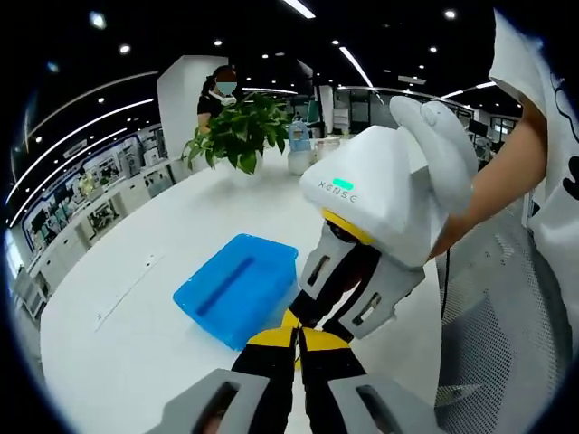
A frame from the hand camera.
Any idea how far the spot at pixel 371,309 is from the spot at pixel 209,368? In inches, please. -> 8.6 in
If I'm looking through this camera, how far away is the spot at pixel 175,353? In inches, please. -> 7.6 in
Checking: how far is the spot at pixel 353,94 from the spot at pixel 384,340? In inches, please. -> 236.2 in
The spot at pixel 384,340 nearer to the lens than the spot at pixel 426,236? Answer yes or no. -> no
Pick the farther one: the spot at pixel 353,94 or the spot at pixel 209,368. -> the spot at pixel 353,94
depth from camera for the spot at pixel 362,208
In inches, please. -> 2.6 in
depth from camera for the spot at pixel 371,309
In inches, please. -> 4.7 in
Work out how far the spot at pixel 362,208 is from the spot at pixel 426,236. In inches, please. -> 1.4 in
